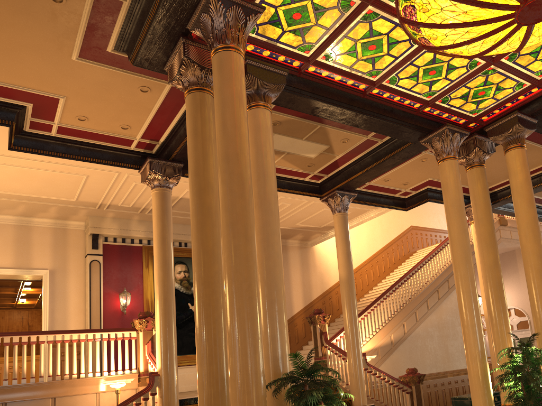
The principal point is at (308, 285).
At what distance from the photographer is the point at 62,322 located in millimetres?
11738

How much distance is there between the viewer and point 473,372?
303 inches

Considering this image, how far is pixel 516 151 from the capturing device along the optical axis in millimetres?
8096

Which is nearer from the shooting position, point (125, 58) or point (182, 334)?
point (125, 58)

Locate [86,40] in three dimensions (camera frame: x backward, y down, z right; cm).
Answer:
(-575, -306, -281)

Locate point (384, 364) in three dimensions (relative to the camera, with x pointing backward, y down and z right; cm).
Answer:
(-1259, 218, 214)

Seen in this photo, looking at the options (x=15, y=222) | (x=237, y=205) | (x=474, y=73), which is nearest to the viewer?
(x=237, y=205)

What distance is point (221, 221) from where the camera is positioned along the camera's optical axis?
4.68m

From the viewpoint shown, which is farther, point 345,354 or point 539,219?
point 539,219

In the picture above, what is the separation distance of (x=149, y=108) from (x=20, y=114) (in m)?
1.91

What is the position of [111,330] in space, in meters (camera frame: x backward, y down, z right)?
(-8.78, 0.86, -3.73)

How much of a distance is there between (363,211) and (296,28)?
27.2 ft

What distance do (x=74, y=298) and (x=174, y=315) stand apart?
534 cm

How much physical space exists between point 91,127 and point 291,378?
18.9ft

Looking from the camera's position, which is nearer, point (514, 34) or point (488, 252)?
point (514, 34)

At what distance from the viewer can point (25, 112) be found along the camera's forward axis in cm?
709

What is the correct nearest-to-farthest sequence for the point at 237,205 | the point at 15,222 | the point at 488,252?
1. the point at 237,205
2. the point at 488,252
3. the point at 15,222

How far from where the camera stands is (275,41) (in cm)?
607

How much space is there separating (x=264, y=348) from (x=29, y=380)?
13645 mm

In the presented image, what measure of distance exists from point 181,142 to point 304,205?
17.2 ft

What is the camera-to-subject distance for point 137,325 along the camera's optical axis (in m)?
8.95

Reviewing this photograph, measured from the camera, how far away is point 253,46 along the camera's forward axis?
6.12m

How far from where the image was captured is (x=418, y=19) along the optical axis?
559 cm
